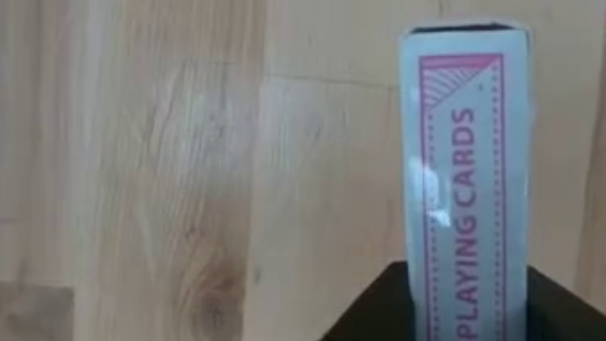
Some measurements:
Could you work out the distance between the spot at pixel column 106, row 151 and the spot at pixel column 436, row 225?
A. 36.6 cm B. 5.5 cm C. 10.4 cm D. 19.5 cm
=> C
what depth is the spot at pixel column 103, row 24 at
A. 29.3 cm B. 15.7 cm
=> B
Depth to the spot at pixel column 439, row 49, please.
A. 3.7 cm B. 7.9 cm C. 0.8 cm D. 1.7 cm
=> B
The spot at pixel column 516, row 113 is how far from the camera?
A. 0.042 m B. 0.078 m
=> B
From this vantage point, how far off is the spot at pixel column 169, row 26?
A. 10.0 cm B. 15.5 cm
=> B
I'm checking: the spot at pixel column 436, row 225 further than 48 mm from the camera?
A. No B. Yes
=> B
